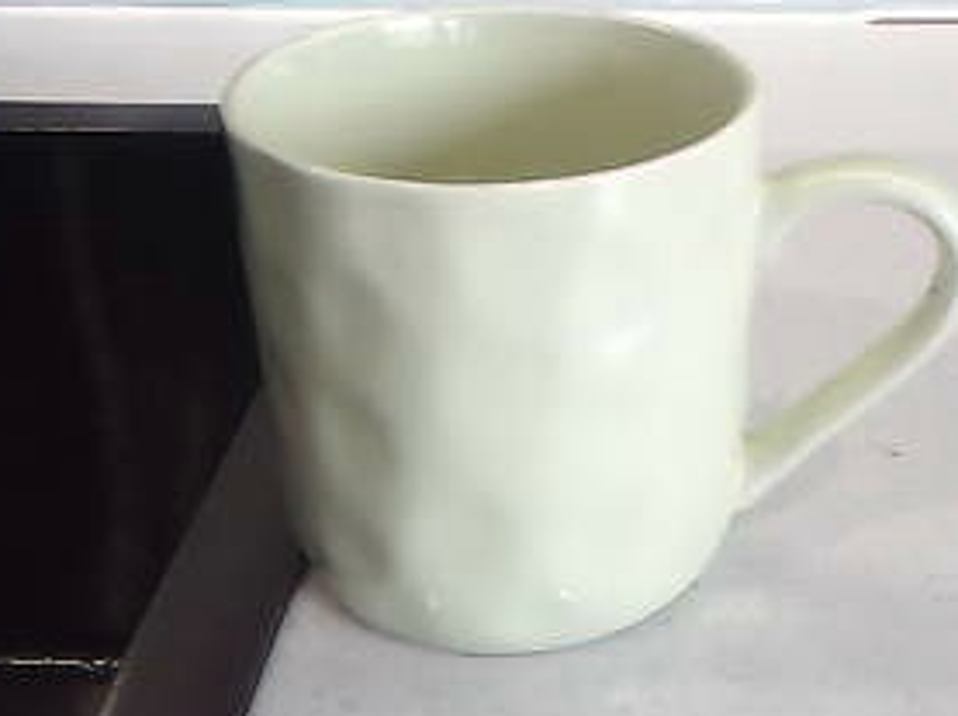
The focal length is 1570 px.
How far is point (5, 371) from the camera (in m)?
0.35
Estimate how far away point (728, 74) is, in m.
0.28
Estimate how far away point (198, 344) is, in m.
0.37
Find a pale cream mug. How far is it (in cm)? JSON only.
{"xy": [506, 330], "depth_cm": 24.4}
